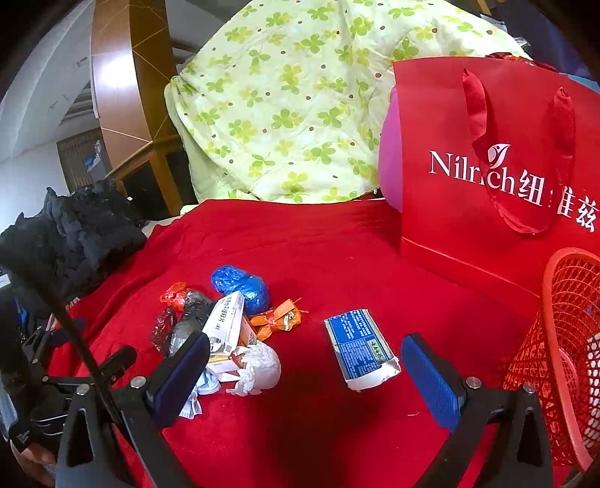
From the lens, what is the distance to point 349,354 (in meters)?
0.225

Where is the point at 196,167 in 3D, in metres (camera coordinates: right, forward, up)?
(-0.546, 1.008, 0.493)

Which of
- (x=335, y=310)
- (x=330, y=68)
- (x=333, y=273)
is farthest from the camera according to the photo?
(x=330, y=68)

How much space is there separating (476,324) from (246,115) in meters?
1.072

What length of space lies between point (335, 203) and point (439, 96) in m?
0.514

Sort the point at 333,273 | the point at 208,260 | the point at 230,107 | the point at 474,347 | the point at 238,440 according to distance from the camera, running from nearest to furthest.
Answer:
the point at 238,440 < the point at 474,347 < the point at 333,273 < the point at 208,260 < the point at 230,107

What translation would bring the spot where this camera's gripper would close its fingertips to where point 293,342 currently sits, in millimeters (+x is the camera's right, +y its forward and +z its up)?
(-15, 173, -69)

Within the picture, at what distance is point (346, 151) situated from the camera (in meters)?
0.821

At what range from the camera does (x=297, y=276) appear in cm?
42.5

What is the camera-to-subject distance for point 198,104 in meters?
0.827

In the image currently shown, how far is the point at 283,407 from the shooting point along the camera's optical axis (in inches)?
8.88

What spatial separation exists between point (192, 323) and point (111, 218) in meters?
0.822

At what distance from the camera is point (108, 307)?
1.542ft

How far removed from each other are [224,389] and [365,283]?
0.266 meters

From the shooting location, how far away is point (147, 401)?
0.184 ft

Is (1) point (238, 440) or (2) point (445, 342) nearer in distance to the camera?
(1) point (238, 440)

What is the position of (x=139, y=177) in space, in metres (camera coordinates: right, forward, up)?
(-0.843, 0.896, 0.445)

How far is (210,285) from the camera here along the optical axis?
475 mm

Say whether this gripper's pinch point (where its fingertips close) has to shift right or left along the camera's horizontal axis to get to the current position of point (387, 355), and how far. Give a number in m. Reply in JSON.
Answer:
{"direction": "right", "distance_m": 0.084}

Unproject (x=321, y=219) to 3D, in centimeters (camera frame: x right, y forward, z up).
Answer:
(4.9, 62.6, 12.5)

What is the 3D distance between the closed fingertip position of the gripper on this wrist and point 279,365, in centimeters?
13.5

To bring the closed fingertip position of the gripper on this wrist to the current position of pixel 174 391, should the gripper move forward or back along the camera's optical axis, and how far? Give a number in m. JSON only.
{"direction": "back", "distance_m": 0.061}

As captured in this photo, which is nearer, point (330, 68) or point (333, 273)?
point (333, 273)

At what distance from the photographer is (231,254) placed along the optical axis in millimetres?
573

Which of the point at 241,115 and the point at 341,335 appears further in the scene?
the point at 241,115

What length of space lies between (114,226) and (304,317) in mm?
831

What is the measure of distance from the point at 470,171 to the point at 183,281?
24.52 inches
